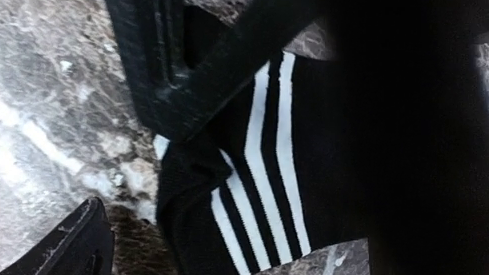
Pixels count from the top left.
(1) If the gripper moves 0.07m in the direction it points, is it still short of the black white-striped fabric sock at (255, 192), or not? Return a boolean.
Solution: false
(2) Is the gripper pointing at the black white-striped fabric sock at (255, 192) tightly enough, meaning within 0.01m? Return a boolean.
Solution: false
